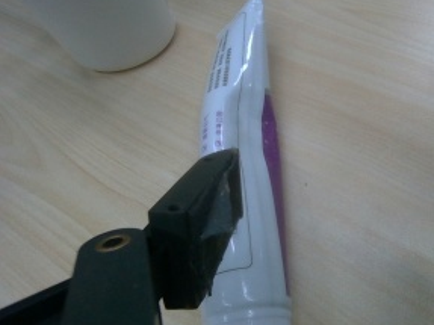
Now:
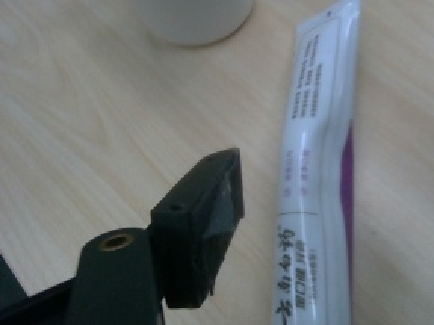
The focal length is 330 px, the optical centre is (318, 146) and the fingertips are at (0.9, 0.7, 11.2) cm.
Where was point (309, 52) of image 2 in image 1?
[221, 43]
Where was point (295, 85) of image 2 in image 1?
[211, 69]
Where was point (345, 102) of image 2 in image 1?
[256, 70]
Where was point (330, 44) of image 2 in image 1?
[238, 32]
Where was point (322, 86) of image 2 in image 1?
[232, 62]
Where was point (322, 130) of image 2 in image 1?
[235, 96]
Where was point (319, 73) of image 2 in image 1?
[229, 54]
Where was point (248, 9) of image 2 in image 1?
[171, 33]
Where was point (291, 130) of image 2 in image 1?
[206, 102]
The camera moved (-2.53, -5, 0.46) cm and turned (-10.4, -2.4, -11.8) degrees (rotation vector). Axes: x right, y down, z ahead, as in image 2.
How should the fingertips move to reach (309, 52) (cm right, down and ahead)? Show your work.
Same point in image 1: (221, 43)
Lens distortion: small
Without the rotation = (221, 43) rotated by (10.4, 2.4, 11.8) degrees = (259, -44)
Disparity in y = -44 - 52 = -96 px
Pixels from centre = -44 - 146 = -190 px
Depth = (focal length * move down - pixels from centre * move ahead) / disparity = (330 * (-5) - (-190) * 0.46) / (-96) = (-1650 - (-87.4)) / (-96) = -1562.6 / (-96) = 16.3 cm
Right of the camera = (x - centre x) * depth / focal length = (309 - 318) * 16.3 / 330 = -0.4 cm
Down from the camera = (y - centre y) * depth / focal length = (52 - 146) * 16.3 / 330 = -4.6 cm
Offset = (right, down, depth) - fingertips = (-0.4, -4.6, 16.3) - (0.9, 0.7, 11.2) = (-1.3, -5.3, 5.1) cm
Between the fingers? no
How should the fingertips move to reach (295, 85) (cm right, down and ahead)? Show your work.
Same point in image 1: (211, 69)
Lens distortion: small
Without the rotation = (211, 69) rotated by (10.4, 2.4, 11.8) degrees = (245, -17)
Disparity in y = -17 - 85 = -102 px
Pixels from centre = -17 - 146 = -163 px
Depth = (focal length * move down - pixels from centre * move ahead) / disparity = (330 * (-5) - (-163) * 0.46) / (-102) = (-1650 - (-74.98)) / (-102) = -1575.02 / (-102) = 15.4 cm
Right of the camera = (x - centre x) * depth / focal length = (295 - 318) * 15.4 / 330 = -1.1 cm
Down from the camera = (y - centre y) * depth / focal length = (85 - 146) * 15.4 / 330 = -2.8 cm
Offset = (right, down, depth) - fingertips = (-1.1, -2.8, 15.4) - (0.9, 0.7, 11.2) = (-2.0, -3.5, 4.2) cm
Between the fingers? no
